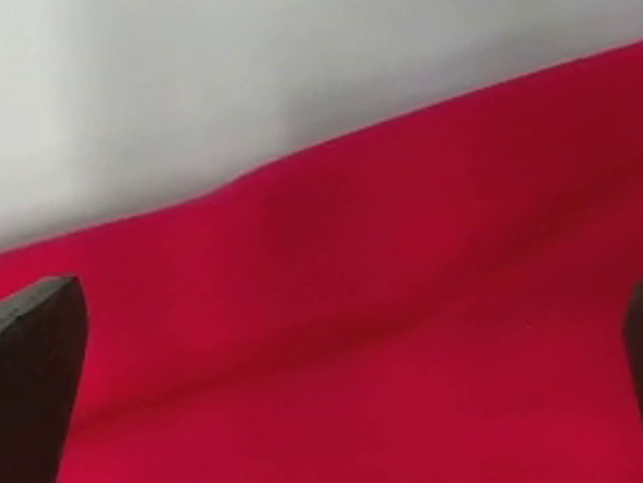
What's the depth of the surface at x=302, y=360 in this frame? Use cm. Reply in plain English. It's about 22.1 cm away.
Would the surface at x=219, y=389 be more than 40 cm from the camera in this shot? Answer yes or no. No
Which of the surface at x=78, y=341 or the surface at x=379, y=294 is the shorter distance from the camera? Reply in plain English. The surface at x=78, y=341 is closer to the camera.
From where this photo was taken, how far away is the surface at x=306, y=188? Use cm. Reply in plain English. Close to 21.4 cm.
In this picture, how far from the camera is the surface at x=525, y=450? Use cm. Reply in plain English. It's about 20.7 cm away.
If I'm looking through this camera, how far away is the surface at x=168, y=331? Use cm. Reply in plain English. Its depth is about 23.1 cm.
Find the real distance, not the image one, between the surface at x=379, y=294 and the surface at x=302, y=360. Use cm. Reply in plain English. Close to 2.5 cm.
